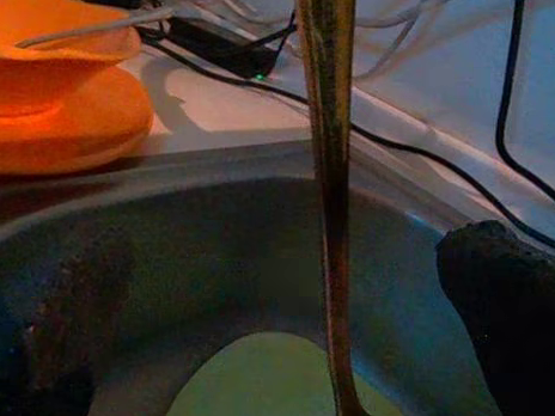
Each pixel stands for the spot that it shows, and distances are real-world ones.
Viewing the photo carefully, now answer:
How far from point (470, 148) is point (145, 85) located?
0.993 ft

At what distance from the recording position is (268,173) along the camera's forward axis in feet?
1.191

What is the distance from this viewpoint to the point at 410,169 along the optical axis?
0.446 meters

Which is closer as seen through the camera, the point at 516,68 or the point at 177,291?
the point at 177,291

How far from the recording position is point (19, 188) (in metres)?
0.245

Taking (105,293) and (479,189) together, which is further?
(479,189)

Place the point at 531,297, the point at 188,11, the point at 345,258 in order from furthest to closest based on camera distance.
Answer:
1. the point at 188,11
2. the point at 345,258
3. the point at 531,297

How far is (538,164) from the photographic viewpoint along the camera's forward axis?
408 mm

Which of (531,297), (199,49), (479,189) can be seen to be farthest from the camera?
(199,49)

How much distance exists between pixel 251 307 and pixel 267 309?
0.015 m

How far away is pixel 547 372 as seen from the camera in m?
0.074

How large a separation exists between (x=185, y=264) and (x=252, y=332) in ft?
0.357

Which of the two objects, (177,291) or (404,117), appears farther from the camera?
(404,117)

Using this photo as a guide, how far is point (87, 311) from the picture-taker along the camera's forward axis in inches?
3.15

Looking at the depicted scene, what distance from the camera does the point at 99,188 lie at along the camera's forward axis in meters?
0.274

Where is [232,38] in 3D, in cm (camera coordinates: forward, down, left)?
(56.5, -20.1, 5.5)

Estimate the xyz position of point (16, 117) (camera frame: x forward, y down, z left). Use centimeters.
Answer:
(29.4, -5.7, 16.5)

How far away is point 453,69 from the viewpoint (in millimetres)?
436

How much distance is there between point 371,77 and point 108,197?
322 mm

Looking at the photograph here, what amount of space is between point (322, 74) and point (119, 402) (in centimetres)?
31.1

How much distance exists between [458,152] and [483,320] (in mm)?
383

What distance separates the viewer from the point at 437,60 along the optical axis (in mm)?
444

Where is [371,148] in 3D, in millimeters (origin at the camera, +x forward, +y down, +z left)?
(464, -57, -88)
